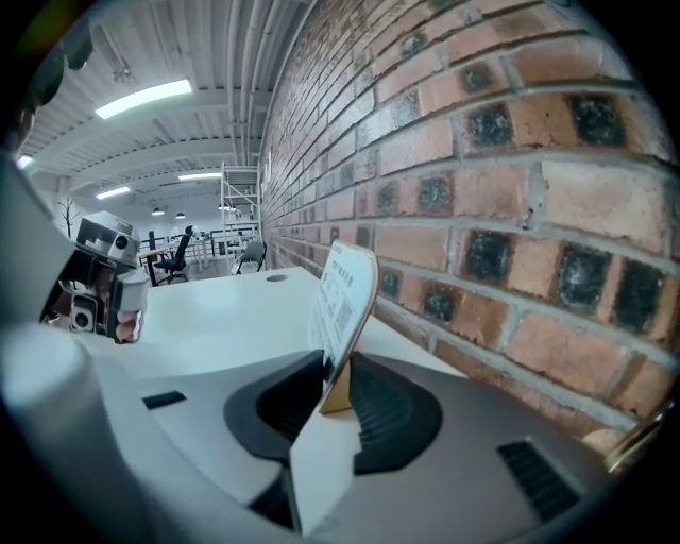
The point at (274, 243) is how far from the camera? about 129.5 cm
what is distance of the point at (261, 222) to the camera about 242.2 cm
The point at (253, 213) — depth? about 267.9 cm
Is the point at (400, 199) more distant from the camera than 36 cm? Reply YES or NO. NO
